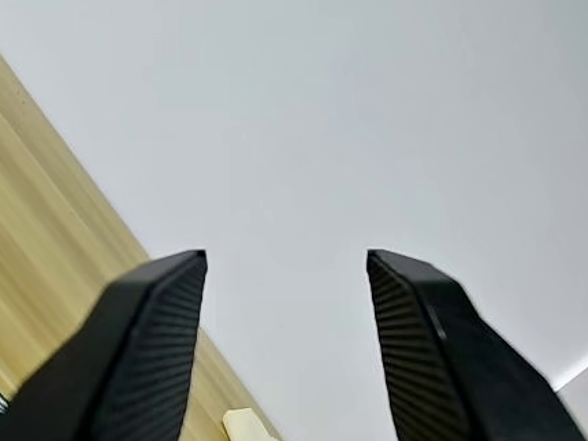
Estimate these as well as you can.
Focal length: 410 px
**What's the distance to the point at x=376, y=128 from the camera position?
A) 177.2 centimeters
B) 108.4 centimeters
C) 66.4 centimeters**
C) 66.4 centimeters

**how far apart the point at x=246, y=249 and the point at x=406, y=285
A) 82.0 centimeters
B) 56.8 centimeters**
B) 56.8 centimeters

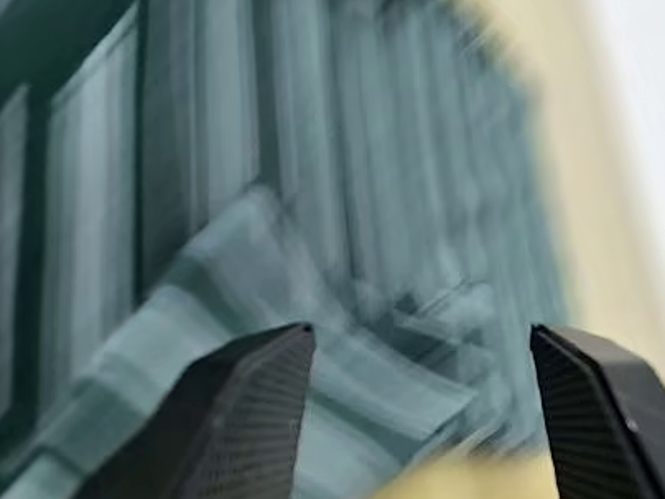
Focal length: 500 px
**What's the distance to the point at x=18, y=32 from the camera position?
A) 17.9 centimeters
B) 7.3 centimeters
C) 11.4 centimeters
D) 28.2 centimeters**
A) 17.9 centimeters

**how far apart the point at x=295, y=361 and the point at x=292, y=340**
0.5 centimeters

